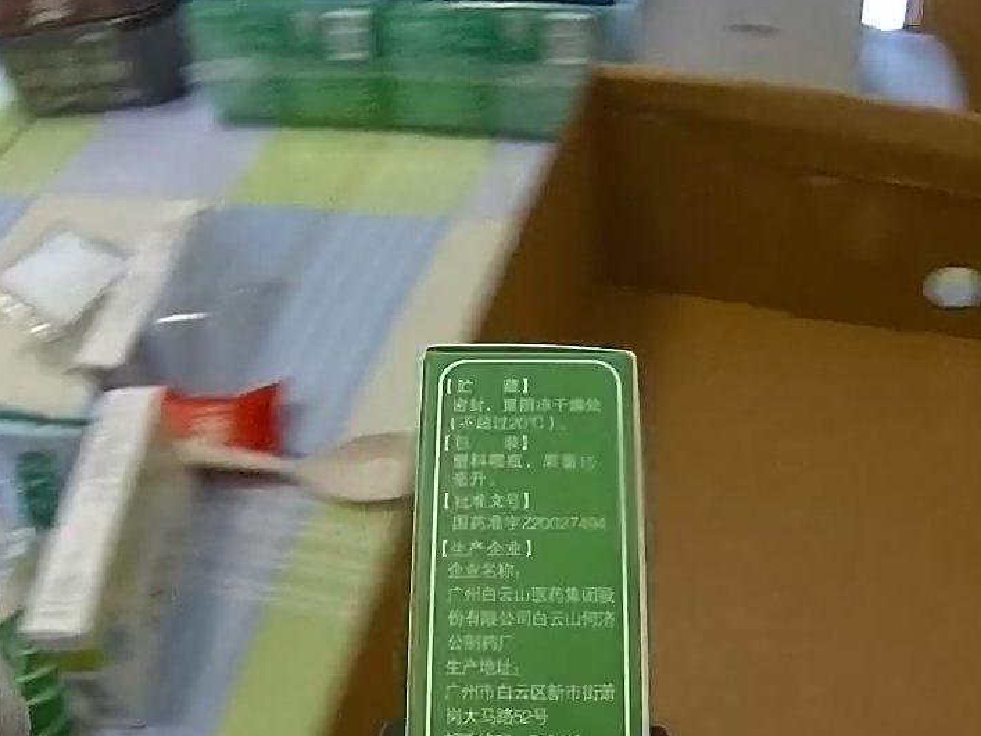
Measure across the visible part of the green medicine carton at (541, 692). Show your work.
Physical size ≈ 2.7 cm
Edge pixels: (408, 691), (648, 693)
Apparent size = √((648 - 408)² + (693 - 691)²) = 240 px
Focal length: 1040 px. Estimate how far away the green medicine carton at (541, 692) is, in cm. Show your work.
Distance from the camera = focal length · physical size / apparent size = 1040 · 2.7 / 240 = 11.7 cm
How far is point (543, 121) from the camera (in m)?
0.574
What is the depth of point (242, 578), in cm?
42.8
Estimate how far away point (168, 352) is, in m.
0.458
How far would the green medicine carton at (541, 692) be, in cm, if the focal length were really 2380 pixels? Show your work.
Distance from the camera = focal length · physical size / apparent size = 2380 · 2.7 / 240 = 26.8 cm
